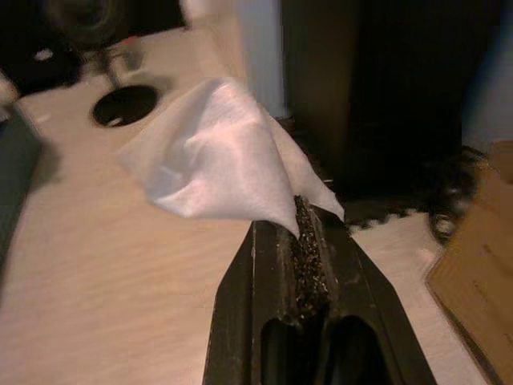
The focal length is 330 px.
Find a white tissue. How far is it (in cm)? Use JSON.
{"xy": [214, 158], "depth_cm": 8.9}
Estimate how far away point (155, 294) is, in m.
0.89
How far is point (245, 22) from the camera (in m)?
0.93
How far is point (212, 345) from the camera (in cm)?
6.0
